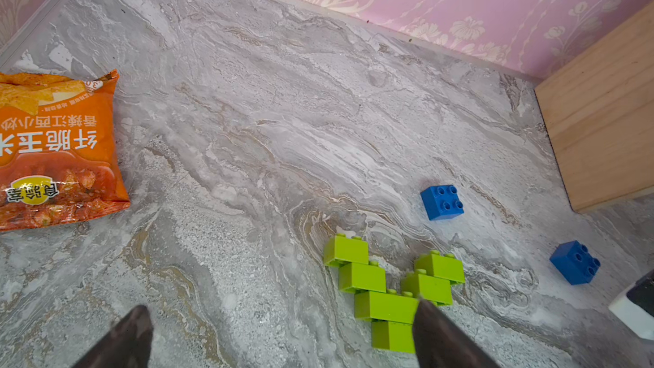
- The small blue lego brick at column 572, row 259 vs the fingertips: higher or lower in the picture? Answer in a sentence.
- In the picture, the small blue lego brick at column 572, row 259 appears higher than the fingertips.
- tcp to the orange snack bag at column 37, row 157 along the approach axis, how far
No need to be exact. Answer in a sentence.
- Depth-wise, along the approach, the orange snack bag lies in front of the fingers by 148 mm.
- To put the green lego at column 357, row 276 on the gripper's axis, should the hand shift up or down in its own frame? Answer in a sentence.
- To aim directly at the green lego at column 357, row 276, the end effector must shift, in its own frame, down.
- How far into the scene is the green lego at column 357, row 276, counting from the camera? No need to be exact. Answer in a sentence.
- In this image, the depth of the green lego at column 357, row 276 is roughly 261 mm.
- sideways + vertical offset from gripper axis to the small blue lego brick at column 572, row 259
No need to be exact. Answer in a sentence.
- The sideways and vertical offset from the gripper's axis to the small blue lego brick at column 572, row 259 is 317 mm to the right and 166 mm down.
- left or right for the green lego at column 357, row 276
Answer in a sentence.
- From the hand's current position, the green lego at column 357, row 276 is to the right.
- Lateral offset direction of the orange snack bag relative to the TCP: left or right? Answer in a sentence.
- The lateral correction needed for the orange snack bag is to the left.
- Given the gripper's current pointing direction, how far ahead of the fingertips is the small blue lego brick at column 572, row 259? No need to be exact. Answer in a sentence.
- Projected onto the approach axis, the distance from the fingertips to the small blue lego brick at column 572, row 259 comes to 180 mm.
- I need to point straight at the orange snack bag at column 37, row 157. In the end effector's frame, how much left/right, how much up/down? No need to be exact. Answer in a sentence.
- In the gripper's own frame, pointing the fingers straight at the orange snack bag at column 37, row 157 calls for a shift of 195 mm to the left and 28 mm down.
